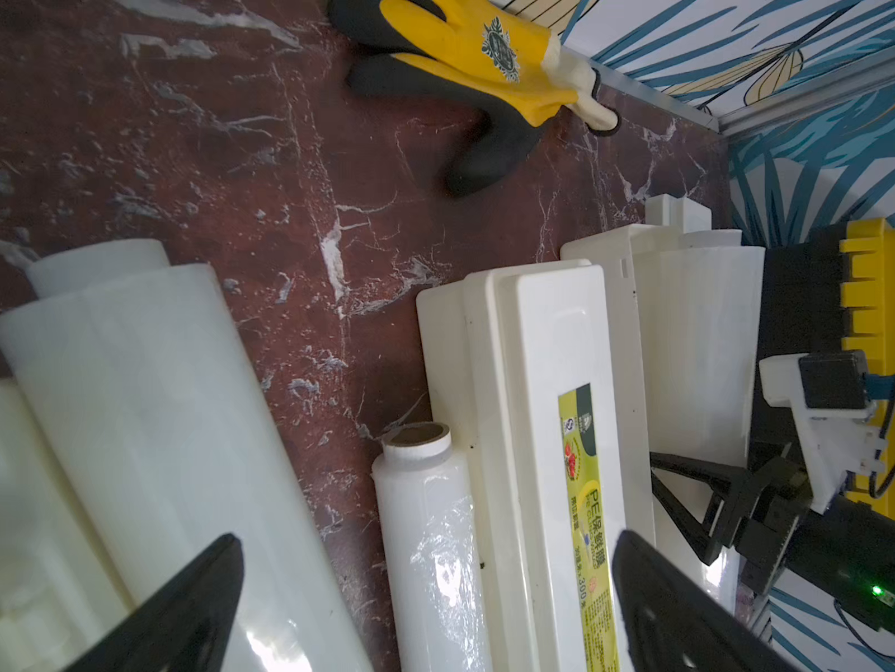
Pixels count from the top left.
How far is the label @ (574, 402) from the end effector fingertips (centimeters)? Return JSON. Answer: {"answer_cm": 13.4}
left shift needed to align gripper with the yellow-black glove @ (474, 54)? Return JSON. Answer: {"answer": false}
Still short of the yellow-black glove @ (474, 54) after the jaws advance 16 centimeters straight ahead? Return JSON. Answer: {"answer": true}
